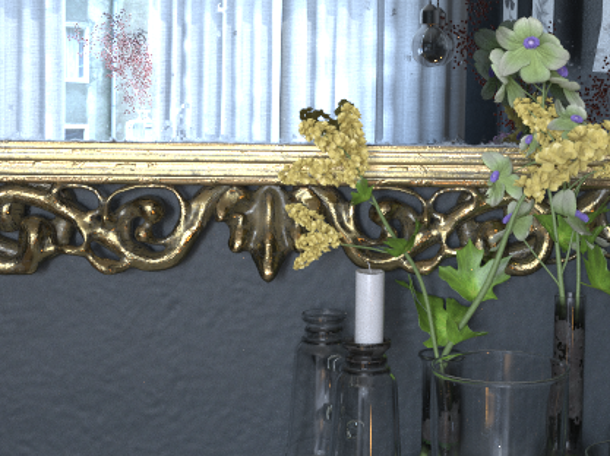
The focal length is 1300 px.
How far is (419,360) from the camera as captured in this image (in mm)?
1339

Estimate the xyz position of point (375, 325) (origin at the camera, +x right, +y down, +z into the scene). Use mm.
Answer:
(62, 85, 1150)

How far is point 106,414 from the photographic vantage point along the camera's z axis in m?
1.34

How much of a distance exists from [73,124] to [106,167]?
0.05 m

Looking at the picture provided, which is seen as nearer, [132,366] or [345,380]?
[345,380]

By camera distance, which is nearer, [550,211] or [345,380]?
[345,380]

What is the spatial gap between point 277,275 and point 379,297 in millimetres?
201

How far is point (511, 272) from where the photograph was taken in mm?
1293

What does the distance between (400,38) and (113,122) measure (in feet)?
0.96

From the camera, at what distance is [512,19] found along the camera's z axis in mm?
1273

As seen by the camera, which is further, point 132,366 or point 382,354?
point 132,366

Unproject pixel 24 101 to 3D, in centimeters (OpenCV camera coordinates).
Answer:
(-27, -12, 128)

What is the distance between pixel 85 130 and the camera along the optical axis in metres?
1.29

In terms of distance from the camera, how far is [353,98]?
1.28 m

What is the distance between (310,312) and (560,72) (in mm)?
342

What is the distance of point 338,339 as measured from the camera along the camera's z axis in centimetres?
127

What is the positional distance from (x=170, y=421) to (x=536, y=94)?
19.5 inches

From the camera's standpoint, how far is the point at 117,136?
4.22ft

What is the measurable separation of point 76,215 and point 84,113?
0.10 m

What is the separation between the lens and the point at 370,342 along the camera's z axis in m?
1.15

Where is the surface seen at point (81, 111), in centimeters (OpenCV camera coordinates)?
(-22, -11, 128)
